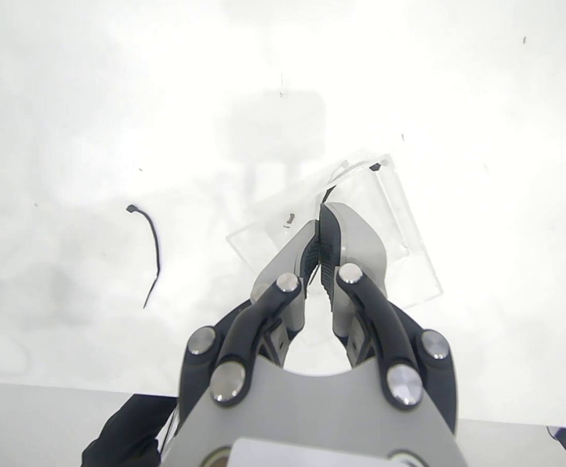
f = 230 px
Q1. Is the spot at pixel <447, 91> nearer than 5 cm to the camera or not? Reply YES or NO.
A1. NO

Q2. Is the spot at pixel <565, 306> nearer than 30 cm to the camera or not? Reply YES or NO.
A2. YES

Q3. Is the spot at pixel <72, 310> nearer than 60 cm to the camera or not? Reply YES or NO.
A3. YES

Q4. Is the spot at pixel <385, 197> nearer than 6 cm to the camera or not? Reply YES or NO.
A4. NO

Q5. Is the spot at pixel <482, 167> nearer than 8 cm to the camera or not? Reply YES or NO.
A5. NO

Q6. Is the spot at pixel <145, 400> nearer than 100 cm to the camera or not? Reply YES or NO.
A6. YES

